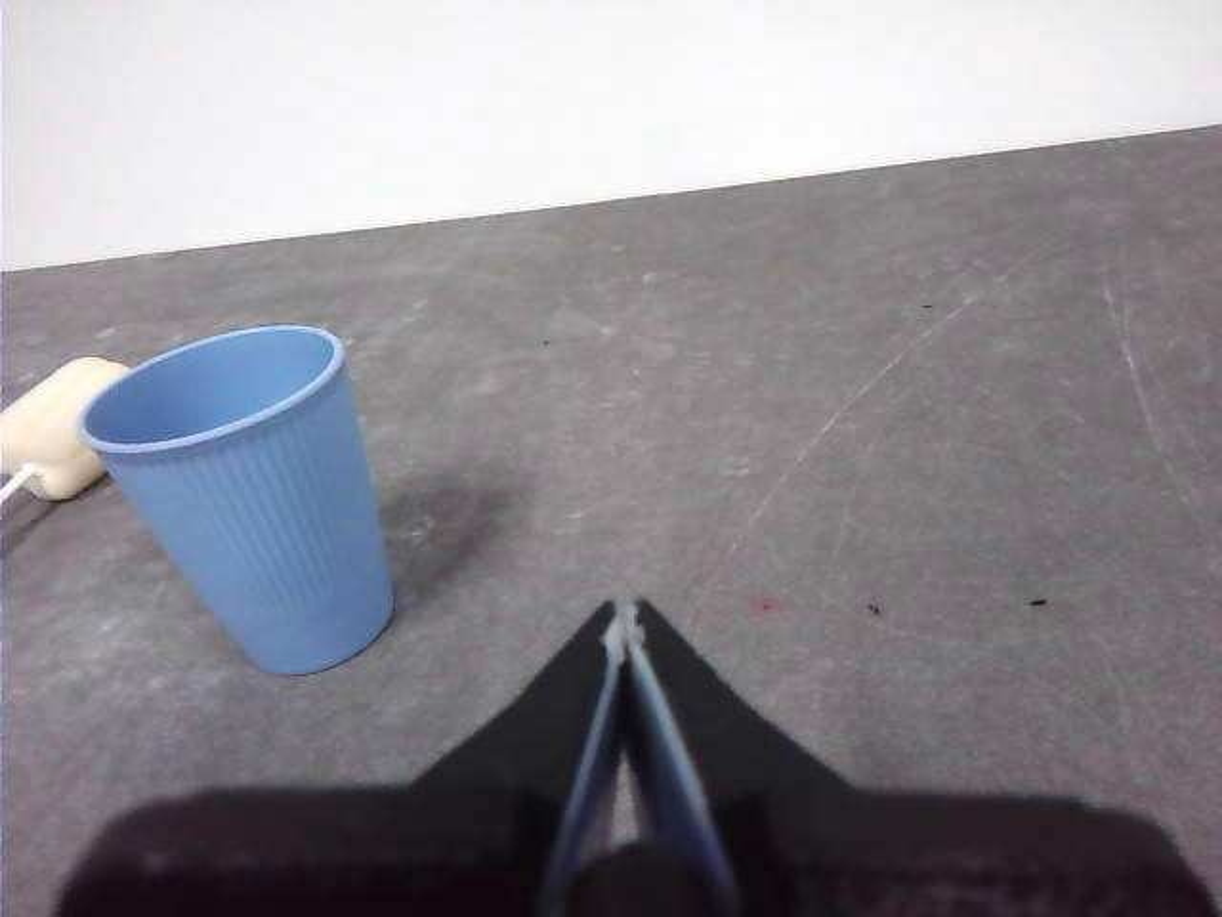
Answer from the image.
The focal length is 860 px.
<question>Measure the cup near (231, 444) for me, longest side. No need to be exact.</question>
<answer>12 cm.</answer>
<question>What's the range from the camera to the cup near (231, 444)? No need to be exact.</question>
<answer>25 cm.</answer>
